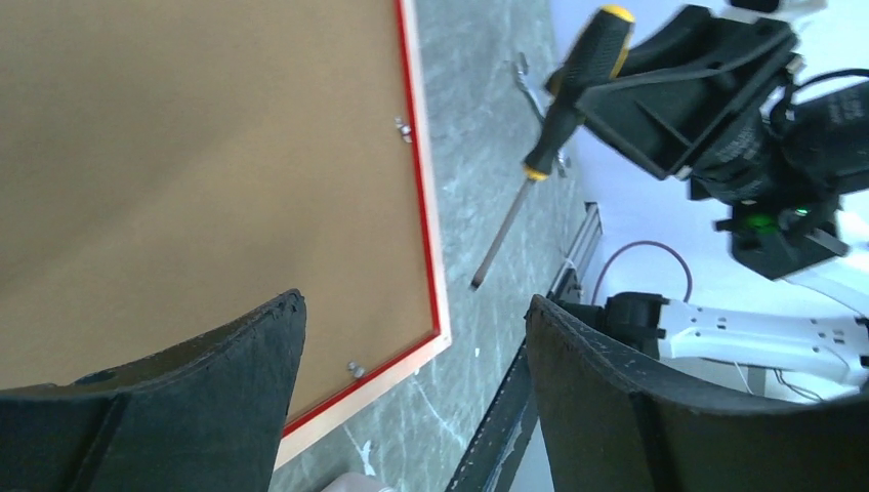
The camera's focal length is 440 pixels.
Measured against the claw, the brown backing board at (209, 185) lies left.
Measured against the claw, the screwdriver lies right.
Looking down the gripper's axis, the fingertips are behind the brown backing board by 3in.
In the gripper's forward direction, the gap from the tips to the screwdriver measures 6in.
